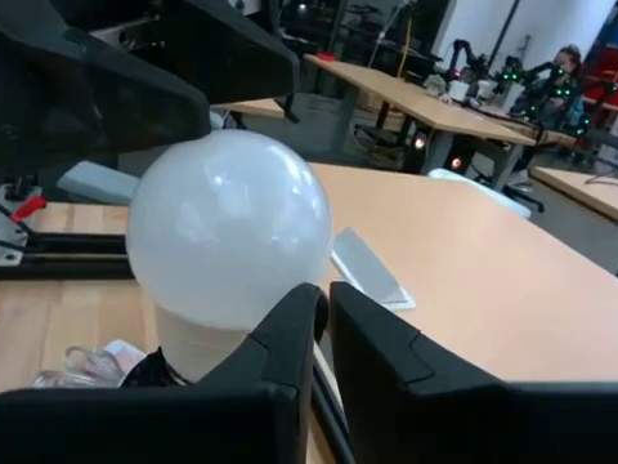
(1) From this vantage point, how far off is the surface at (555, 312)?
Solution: Close to 0.718 metres.
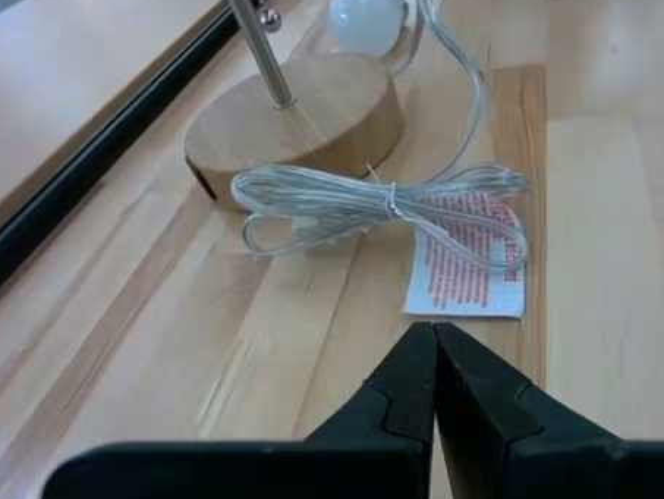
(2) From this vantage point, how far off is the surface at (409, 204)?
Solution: Close to 0.210 metres.
